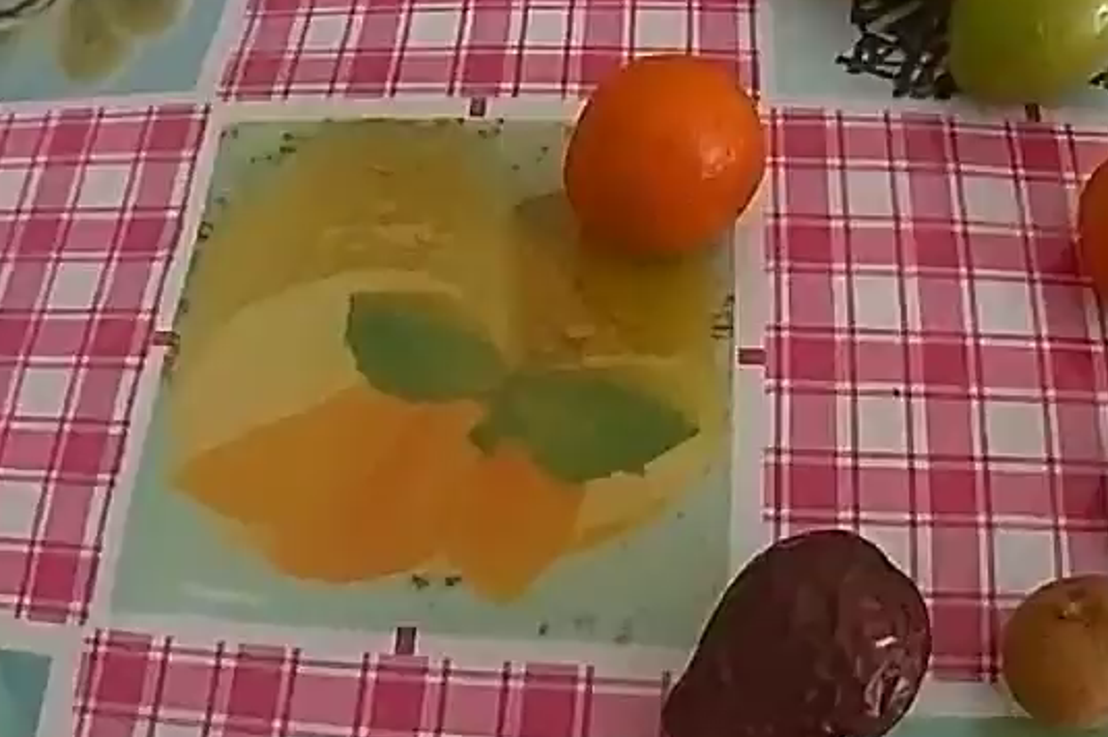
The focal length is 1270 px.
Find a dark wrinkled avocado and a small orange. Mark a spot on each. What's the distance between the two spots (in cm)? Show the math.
Dark wrinkled avocado: at (814, 651), depth: about 18.3 cm
Small orange: at (663, 156), depth: about 22.3 cm
Offset across the image: about 8.3 cm
Depth offset = 22.3 - 18.3 = 4.0 cm
Straight-line distance = sqrt(offset across the image^2 + depth offset^2) = sqrt(8.3^2 + 4.0^2) = 9.2 cm
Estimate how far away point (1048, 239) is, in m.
0.238
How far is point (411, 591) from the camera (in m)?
0.225
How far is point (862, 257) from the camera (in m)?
0.242
